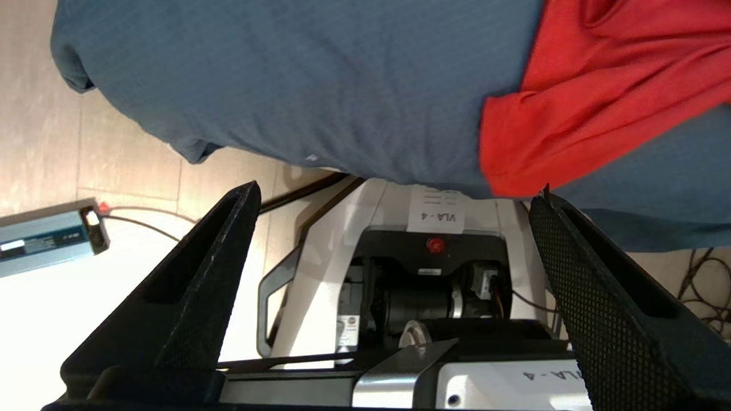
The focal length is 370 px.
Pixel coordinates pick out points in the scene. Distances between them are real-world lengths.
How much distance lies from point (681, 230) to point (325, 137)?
42.8 centimetres

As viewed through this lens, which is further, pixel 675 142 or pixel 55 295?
pixel 55 295

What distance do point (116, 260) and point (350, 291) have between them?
0.55 metres

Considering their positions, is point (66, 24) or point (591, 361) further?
point (66, 24)

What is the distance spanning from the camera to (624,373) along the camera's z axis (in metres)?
0.08

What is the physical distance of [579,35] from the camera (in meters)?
0.27

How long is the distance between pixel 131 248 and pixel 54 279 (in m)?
0.18

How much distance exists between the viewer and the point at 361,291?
0.67m

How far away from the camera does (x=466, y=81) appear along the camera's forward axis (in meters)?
0.29

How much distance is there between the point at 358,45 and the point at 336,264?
410 mm

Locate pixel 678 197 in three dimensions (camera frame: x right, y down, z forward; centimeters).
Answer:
(30.2, -1.4, 35.5)

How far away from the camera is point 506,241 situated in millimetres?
644

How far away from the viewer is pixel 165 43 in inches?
10.68

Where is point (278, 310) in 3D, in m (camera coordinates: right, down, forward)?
(-0.150, 0.173, 0.655)

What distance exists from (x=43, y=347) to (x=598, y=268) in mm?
1128

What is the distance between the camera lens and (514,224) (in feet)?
2.10

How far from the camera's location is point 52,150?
0.76 metres

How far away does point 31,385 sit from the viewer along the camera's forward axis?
863 mm

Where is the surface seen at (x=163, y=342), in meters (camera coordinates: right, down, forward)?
(-0.037, 0.024, 0.068)

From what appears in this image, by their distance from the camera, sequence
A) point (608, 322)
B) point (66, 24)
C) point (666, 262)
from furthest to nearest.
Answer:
1. point (666, 262)
2. point (66, 24)
3. point (608, 322)

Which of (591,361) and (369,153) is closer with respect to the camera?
(591,361)

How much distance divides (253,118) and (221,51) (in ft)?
0.18

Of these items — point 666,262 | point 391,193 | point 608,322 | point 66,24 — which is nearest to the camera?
point 608,322
